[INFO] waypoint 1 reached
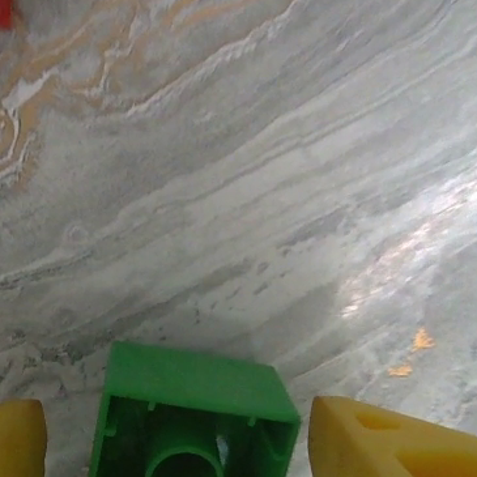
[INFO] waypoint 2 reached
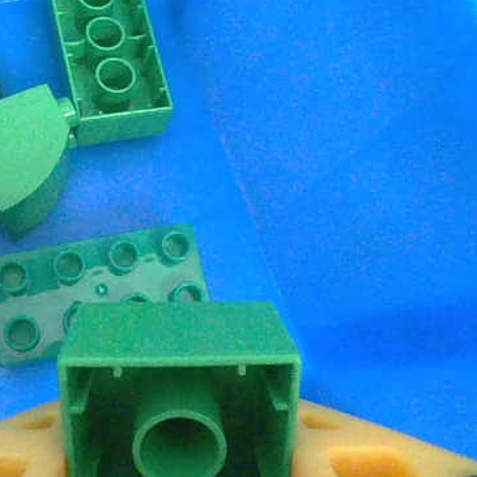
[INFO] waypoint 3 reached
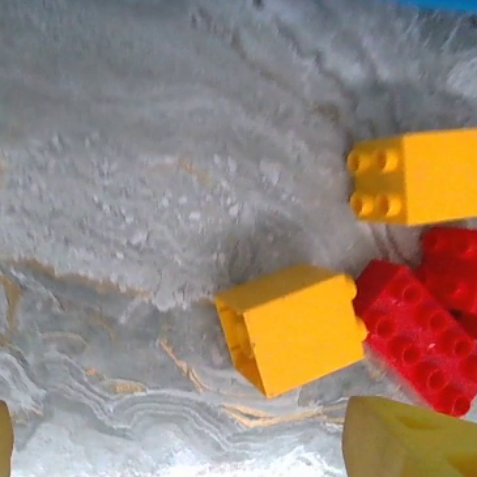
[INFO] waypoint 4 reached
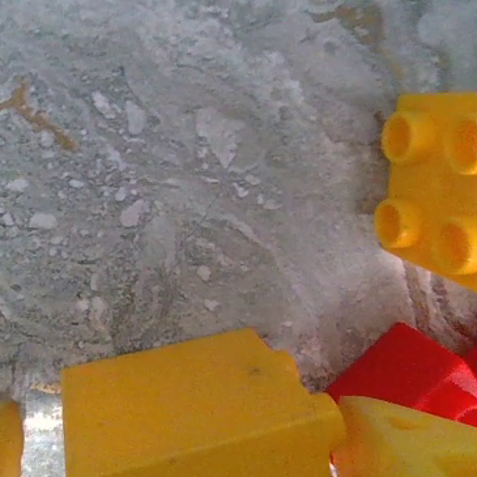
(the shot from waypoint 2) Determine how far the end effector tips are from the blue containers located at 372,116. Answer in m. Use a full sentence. Measured from the fingertips, the blue containers located at 372,116 are 0.080 m away.
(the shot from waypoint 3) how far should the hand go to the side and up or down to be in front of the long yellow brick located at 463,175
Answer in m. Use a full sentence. To aim the arm at the long yellow brick located at 463,175, jog it 0.102 m to the right and 0.013 m up.
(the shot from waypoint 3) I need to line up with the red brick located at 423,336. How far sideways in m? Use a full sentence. The sideways correction needed to align the end effector with the red brick located at 423,336 is 0.096 m to the right.
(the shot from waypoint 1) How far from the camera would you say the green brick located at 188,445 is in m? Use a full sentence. The green brick located at 188,445 is at a depth of 0.083 m.
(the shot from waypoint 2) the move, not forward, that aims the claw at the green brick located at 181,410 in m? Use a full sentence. Aligning the claw with the green brick located at 181,410 in the gripper's frame takes 0.001 m to the right and 0.020 m up.
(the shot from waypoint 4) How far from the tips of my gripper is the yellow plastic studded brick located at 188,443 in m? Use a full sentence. The distance from the fingertips to the yellow plastic studded brick located at 188,443 is 0.021 m.
